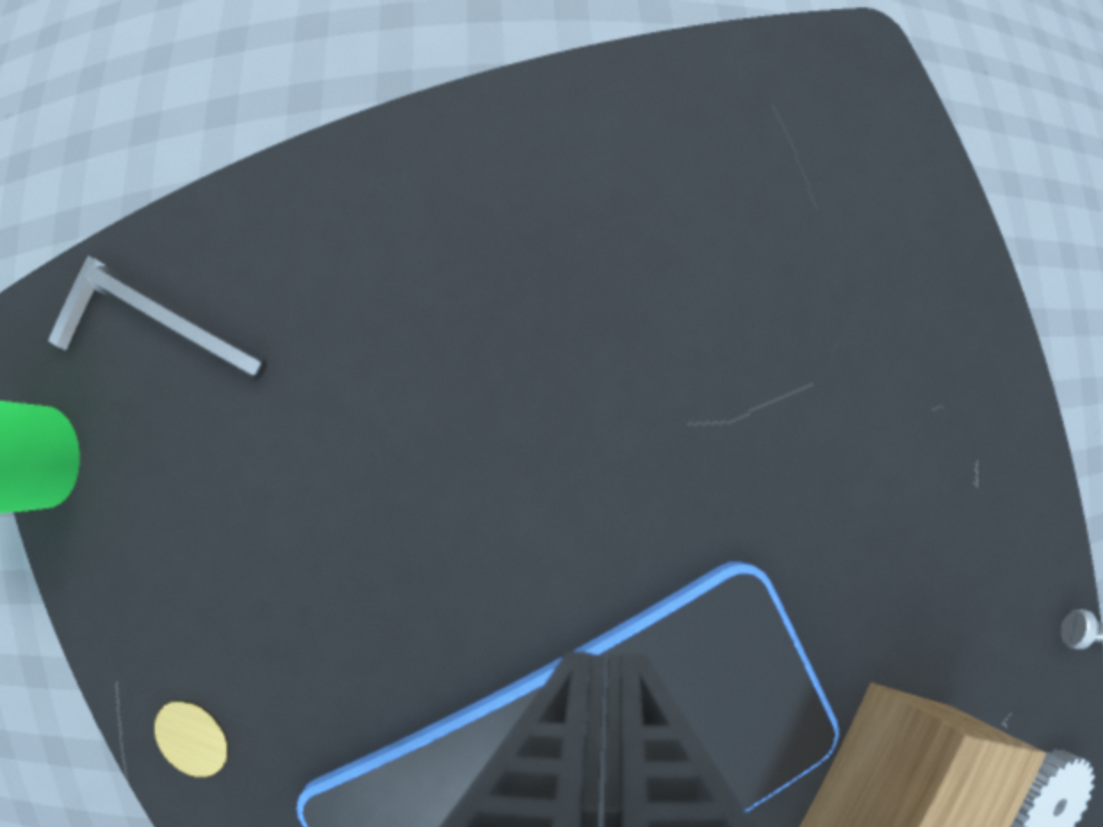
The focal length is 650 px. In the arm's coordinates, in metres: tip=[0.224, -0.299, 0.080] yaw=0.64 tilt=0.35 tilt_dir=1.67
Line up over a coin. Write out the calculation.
Coin: at (191, 738)
Going straight down, the gripper lands at: (563, 602)
Error right in the picture ~ -0.110 m
Error up in the picture ~ -0.048 m
Picture right, in the arm's axes = (cos(yaw), sin(yaw)) = (cos(0.64), sin(0.64)) = (0.802, 0.597)
Picture up, in the arm's axes = (-sin(yaw), cos(yaw)) = (-0.597, 0.802)
Move = error right * picture right + error up * picture up = -0.110 * (0.802, 0.597) + (-0.048) * (-0.597, 0.802) = (-0.060, -0.104) m
Goal = tip + move = (0.224, -0.299) + (-0.060, -0.104) = (0.164, -0.403) m
Length of the move = sqrt((-0.060)**2 + (-0.104)**2) = 0.120 m
Lined up to begin with (within 0.02 m)? 0.120 >= 0.02, so no
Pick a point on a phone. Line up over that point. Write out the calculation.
Phone: at (702, 663)
Going straight down, the gripper lands at: (563, 602)
Error right in the picture ~ 0.038 m
Error up in the picture ~ -0.017 m
Picture right, in the arm's axes = (cos(yaw), sin(yaw)) = (cos(0.64), sin(0.64)) = (0.802, 0.597)
Picture up, in the arm's axes = (-sin(yaw), cos(yaw)) = (-0.597, 0.802)
Move = error right * picture right + error up * picture up = 0.038 * (0.802, 0.597) + (-0.017) * (-0.597, 0.802) = (0.041, 0.009) m
Goal = tip + move = (0.224, -0.299) + (0.041, 0.009) = (0.265, -0.290) m
Length of the move = sqrt(0.041**2 + 0.009**2) = 0.042 m
Lined up to begin with (within 0.02 m)? 0.042 >= 0.02, so no
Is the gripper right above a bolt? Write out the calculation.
Bolt: at (1086, 630)
Going straight down, the gripper lands at: (563, 602)
Error right in the picture ~ 0.193 m
Error up in the picture ~ -0.023 m
Picture right, in the arm's axes = (cos(yaw), sin(yaw)) = (cos(0.64), sin(0.64)) = (0.802, 0.597)
Picture up, in the arm's axes = (-sin(yaw), cos(yaw)) = (-0.597, 0.802)
Move = error right * picture right + error up * picture up = 0.193 * (0.802, 0.597) + (-0.023) * (-0.597, 0.802) = (0.169, 0.097) m
Goal = tip + move = (0.224, -0.299) + (0.169, 0.097) = (0.393, -0.202) m
Length of the move = sqrt(0.169**2 + 0.097**2) = 0.195 m
Lined up (within 0.02 m)? 0.195 >= 0.02, so no
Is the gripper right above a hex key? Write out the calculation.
Hex key: at (155, 316)
Going straight down, the gripper lands at: (563, 602)
Error right in the picture ~ -0.116 m
Error up in the picture ~ 0.073 m
Picture right, in the arm's axes = (cos(yaw), sin(yaw)) = (cos(0.64), sin(0.64)) = (0.802, 0.597)
Picture up, in the arm's axes = (-sin(yaw), cos(yaw)) = (-0.597, 0.802)
Move = error right * picture right + error up * picture up = -0.116 * (0.802, 0.597) + 0.073 * (-0.597, 0.802) = (-0.137, -0.011) m
Goal = tip + move = (0.224, -0.299) + (-0.137, -0.011) = (0.087, -0.310) m
Length of the move = sqrt((-0.137)**2 + (-0.011)**2) = 0.137 m
Lined up (within 0.02 m)? 0.137 >= 0.02, so no
